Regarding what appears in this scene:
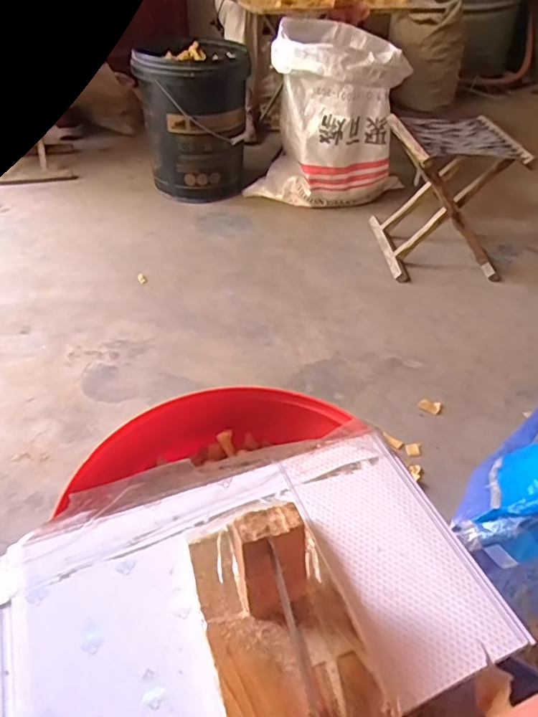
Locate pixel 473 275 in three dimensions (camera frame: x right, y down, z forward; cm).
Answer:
(50.4, -20.4, 130.0)

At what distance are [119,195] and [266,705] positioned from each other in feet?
5.166

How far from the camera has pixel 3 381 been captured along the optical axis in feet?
3.272

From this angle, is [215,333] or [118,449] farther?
[215,333]

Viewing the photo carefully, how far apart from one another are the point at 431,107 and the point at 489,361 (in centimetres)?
170.1

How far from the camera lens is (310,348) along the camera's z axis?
3.603 feet

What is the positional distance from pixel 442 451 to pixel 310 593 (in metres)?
0.621

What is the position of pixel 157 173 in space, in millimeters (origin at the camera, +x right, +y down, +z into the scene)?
(-327, -543, 1546)

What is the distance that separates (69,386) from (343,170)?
95.7 centimetres

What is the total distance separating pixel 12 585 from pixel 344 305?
0.955 metres

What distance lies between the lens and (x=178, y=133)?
142.5 cm

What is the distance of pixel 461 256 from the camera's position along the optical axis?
1368 mm

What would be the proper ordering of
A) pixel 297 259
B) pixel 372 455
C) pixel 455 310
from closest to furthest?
pixel 372 455 < pixel 455 310 < pixel 297 259

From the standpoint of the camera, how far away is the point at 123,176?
172.0 centimetres

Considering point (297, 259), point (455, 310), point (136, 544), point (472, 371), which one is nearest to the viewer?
point (136, 544)

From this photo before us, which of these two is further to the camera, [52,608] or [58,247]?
[58,247]

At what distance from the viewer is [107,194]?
1.638m

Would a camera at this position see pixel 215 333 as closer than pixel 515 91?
Yes

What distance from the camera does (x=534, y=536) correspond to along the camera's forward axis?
575 mm

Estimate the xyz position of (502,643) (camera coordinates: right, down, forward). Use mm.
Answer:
(145, 177, 328)

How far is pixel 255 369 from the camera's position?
3.428ft

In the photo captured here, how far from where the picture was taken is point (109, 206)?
5.128ft

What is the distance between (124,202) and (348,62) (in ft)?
2.433
